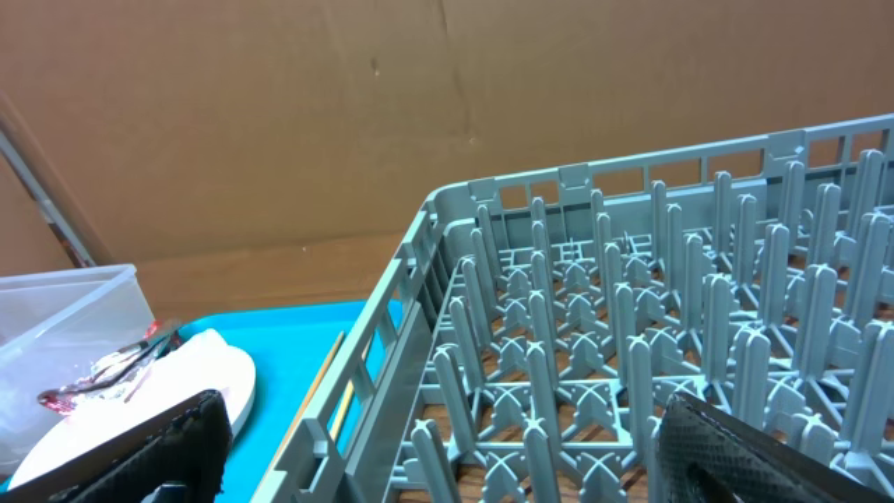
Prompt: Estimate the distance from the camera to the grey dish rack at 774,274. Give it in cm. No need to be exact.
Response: ~30 cm

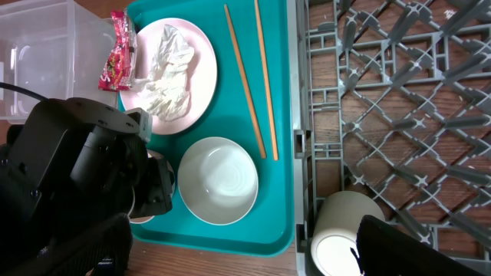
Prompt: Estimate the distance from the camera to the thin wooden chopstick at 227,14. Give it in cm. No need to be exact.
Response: ~38 cm

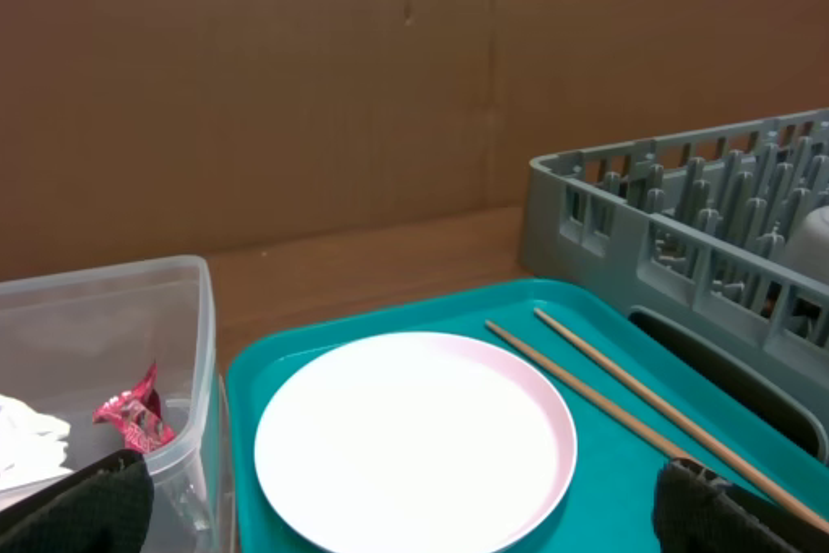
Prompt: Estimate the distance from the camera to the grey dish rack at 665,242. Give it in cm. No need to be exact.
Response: ~39 cm

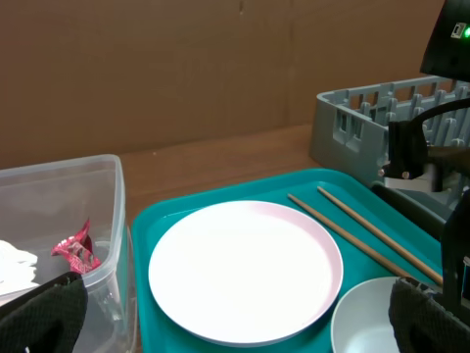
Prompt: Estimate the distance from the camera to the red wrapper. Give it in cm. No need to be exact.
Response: ~28 cm

